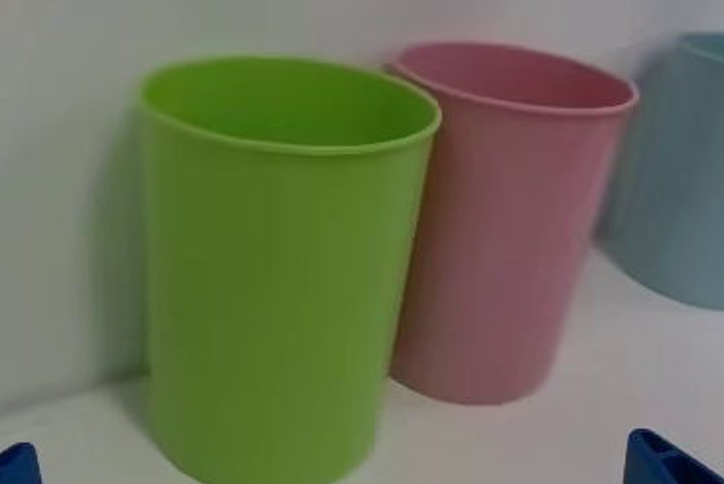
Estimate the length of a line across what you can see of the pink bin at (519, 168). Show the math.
Real size: about 26.4 cm
Edges: (512, 400), (515, 48)
Apparent size = sqrt((515 - 512)^2 + (400 - 48)^2) = 352 px
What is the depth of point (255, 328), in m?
0.403
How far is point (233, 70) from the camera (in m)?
0.483
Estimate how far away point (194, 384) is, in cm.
43.3
